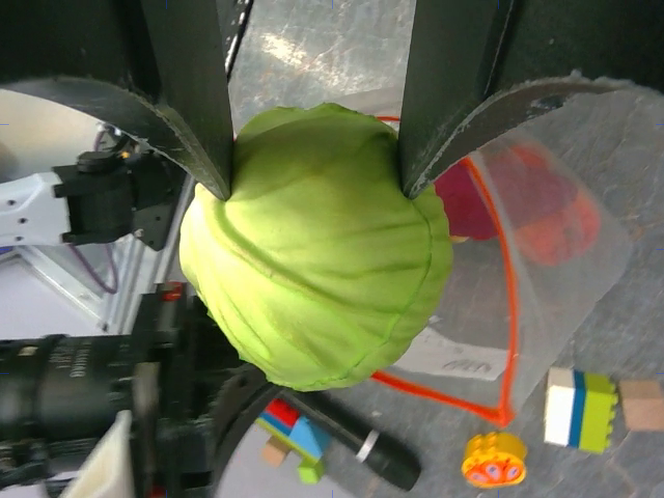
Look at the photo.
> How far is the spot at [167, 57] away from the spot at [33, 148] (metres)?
0.697 metres
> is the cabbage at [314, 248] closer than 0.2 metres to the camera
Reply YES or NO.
YES
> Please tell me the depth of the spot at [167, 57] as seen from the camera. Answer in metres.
0.076 metres
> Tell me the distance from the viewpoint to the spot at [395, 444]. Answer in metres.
0.533 metres
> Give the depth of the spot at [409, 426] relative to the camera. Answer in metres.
0.533 metres
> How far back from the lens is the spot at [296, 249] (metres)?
0.127 metres
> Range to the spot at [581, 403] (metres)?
0.411 metres
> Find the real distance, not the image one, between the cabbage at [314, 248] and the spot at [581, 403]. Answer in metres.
0.390 metres
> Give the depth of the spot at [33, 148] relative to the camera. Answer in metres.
0.629 metres
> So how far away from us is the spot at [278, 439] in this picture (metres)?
0.606 metres
